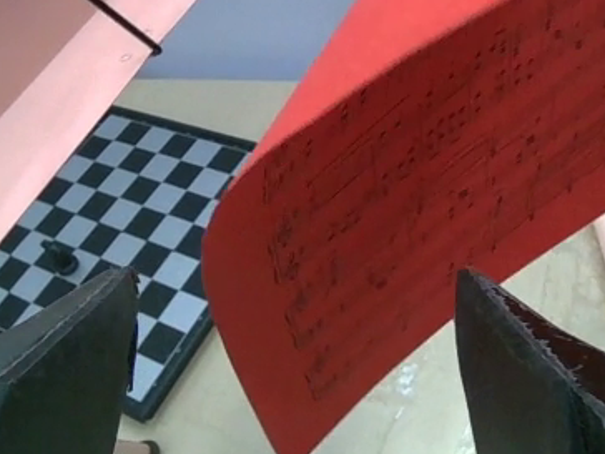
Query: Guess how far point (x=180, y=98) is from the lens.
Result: 91.9 centimetres
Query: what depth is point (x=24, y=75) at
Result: 24.7 centimetres
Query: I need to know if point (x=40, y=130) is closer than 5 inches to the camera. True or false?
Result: False
